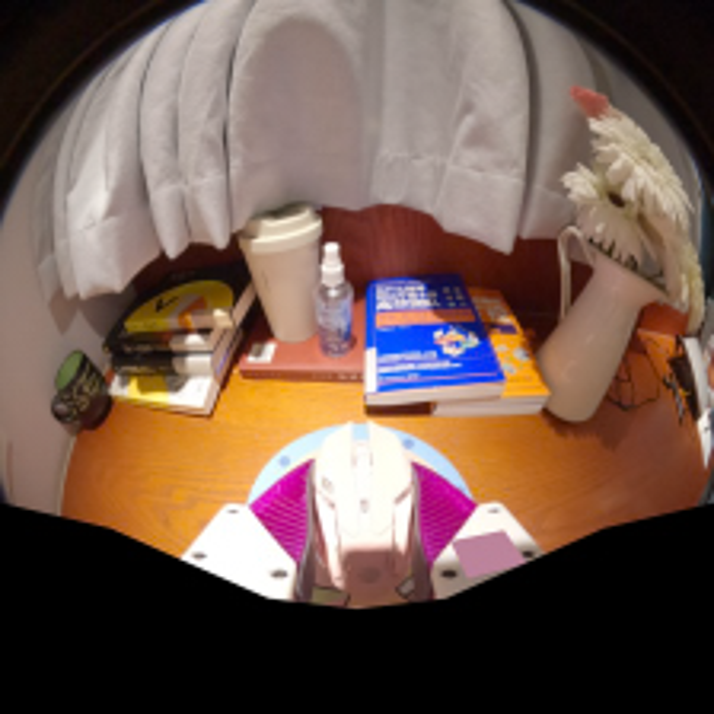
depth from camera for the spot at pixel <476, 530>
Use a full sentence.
The photo places the spot at pixel <476, 530> at a depth of 7.8 centimetres.
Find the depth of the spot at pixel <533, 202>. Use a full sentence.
The camera is separated from the spot at pixel <533, 202> by 21.8 centimetres.
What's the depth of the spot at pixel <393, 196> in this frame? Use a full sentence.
The camera's distance to the spot at pixel <393, 196> comes out to 30.1 centimetres.
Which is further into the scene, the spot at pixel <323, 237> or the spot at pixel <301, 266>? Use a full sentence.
Depth comparison of the spot at pixel <323, 237> and the spot at pixel <301, 266>: the farther is the spot at pixel <323, 237>.
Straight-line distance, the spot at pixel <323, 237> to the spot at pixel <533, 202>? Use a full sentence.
The Euclidean distance from the spot at pixel <323, 237> to the spot at pixel <533, 202> measures 27.8 centimetres.
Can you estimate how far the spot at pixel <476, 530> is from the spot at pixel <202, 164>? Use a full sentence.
The real-world distance between the spot at pixel <202, 164> and the spot at pixel <476, 530> is approximately 27.6 centimetres.
